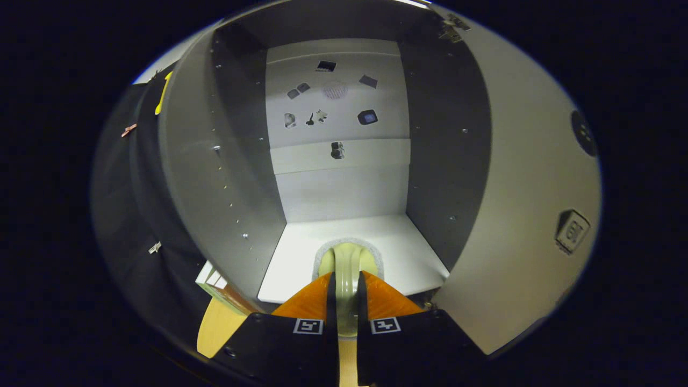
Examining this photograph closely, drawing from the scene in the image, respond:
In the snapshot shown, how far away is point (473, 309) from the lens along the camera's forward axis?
0.541 ft

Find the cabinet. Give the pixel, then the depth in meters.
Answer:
(215, 177), 0.185 meters

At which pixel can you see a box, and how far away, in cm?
[218,284], 28.9 cm

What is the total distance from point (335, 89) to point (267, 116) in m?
0.183

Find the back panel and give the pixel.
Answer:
[339,113]

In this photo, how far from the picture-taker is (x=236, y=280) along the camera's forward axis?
0.633 feet

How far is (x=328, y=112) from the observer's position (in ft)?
1.218

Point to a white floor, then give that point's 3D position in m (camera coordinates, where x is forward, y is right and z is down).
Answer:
(408, 252), at (0.340, 0.126, 0.126)

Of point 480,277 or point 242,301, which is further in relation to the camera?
point 242,301

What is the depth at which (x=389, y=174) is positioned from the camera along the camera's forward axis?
0.448 metres

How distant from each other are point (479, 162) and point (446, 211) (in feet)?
0.430

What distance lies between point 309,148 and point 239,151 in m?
0.183

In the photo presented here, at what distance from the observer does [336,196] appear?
464 millimetres

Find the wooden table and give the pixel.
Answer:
[218, 328]

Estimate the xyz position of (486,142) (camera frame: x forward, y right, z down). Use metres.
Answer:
(0.161, 0.175, -0.085)

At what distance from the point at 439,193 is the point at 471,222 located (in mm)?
110

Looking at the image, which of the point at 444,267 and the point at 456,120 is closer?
the point at 456,120

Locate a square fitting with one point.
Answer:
[573, 231]

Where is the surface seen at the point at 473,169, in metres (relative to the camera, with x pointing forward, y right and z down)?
(0.200, 0.176, -0.051)

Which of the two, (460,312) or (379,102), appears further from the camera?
(379,102)

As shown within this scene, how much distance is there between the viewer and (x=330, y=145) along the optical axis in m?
0.405

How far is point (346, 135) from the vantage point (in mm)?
401

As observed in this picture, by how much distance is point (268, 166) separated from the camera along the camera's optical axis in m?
0.380
